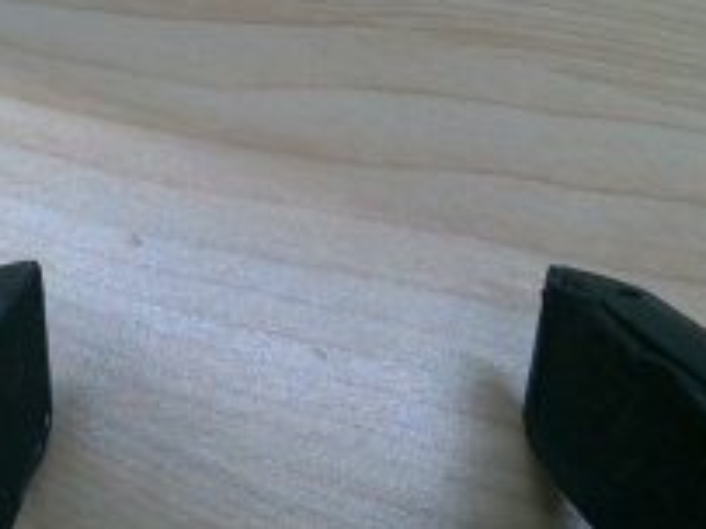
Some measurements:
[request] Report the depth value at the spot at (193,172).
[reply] approx. 12.4 cm
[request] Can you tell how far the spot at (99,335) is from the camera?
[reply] approx. 10.7 cm
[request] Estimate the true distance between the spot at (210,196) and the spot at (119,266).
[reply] approx. 1.9 cm
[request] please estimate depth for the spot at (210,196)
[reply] approx. 12.2 cm
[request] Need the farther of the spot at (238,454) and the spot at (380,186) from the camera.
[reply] the spot at (380,186)
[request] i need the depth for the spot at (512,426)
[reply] approx. 11.1 cm
